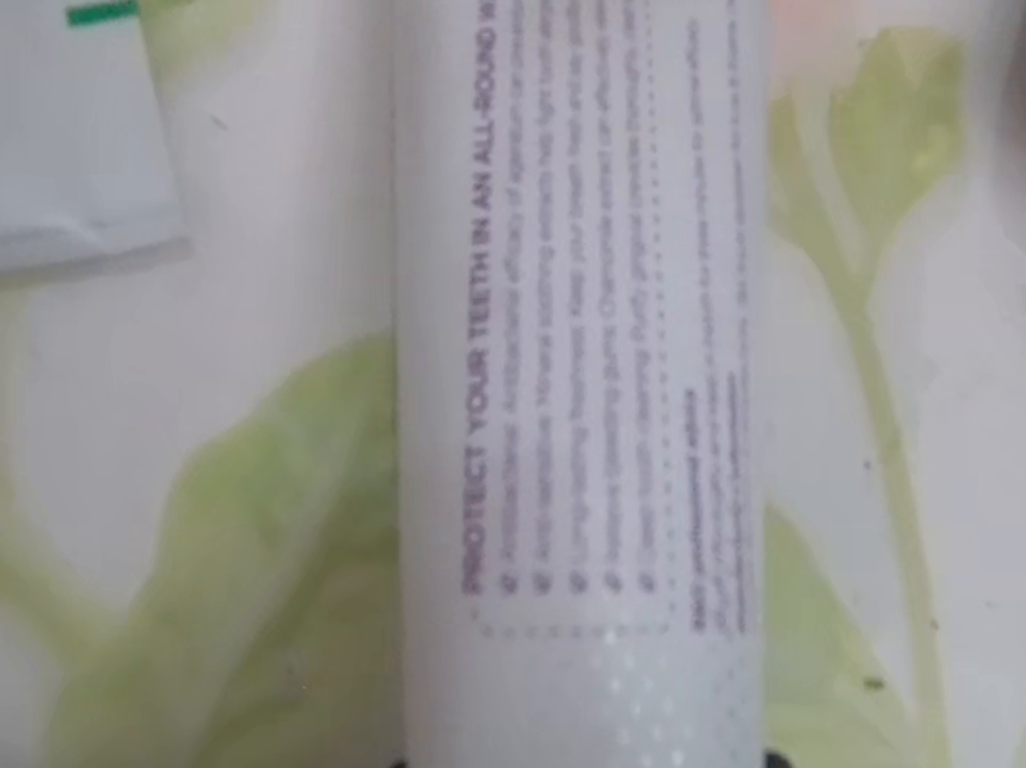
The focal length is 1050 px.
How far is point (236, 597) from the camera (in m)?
0.096
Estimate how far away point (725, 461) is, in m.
0.092
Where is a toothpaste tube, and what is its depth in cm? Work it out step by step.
Position in the image: (581, 138)
Edge pixels: (396, 339), (752, 341)
Apparent size = sqrt((752 - 396)**2 + (341 - 339)**2) = 356 px
Real size ~ 3.2 cm
Distance from the camera = focal length * real size / apparent size = 1050 * 3.2 / 356 = 9.4 cm
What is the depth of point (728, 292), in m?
0.098
